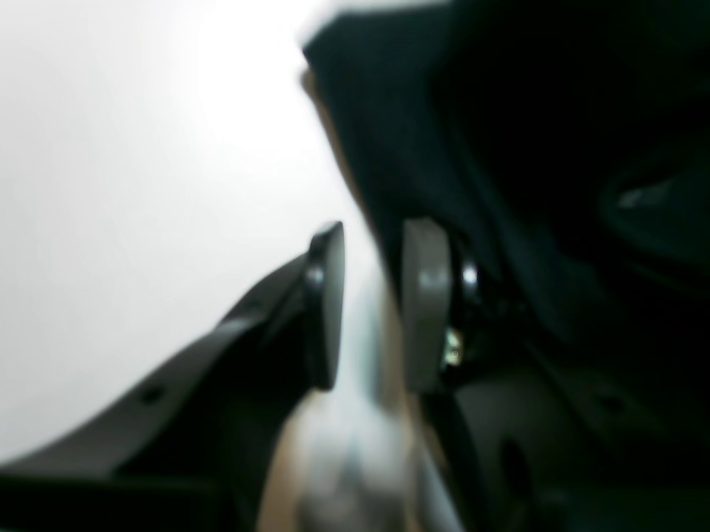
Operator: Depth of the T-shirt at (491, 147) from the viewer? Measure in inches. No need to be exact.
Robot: ~5 inches.
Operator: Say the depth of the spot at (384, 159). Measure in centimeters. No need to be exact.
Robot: ~13 centimeters.
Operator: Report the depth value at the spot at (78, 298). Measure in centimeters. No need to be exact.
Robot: ~12 centimeters.
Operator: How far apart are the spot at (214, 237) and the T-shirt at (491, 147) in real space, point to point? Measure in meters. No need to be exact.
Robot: ~0.09 meters.
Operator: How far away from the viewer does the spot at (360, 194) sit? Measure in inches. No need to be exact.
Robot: ~5 inches.
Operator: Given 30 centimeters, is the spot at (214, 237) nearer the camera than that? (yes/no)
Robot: Yes.
